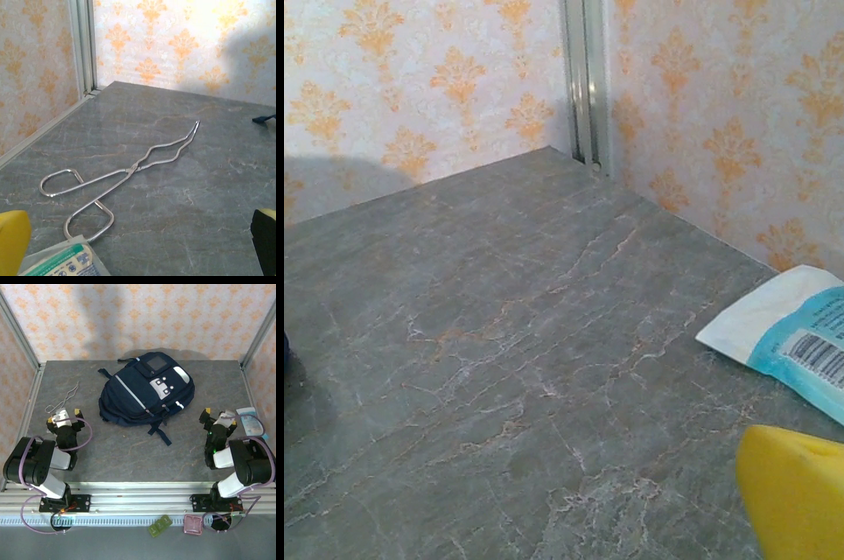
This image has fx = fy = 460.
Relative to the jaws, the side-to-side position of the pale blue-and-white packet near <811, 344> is 0.14 meters to the right.
